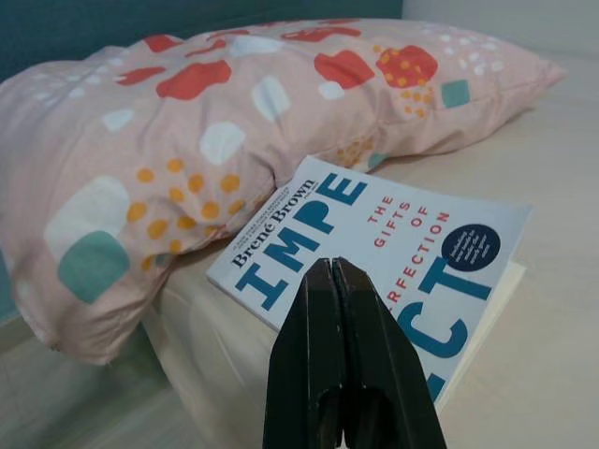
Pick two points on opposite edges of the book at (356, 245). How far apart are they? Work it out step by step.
Physical size ≈ 19.8 cm
Endpoints: (267, 201), (497, 315)
Size in pixels = √((497 − 267)² + (315 − 201)²) = 257 px
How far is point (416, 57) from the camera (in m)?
0.41
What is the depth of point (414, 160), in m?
0.43
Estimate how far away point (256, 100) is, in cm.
34.0
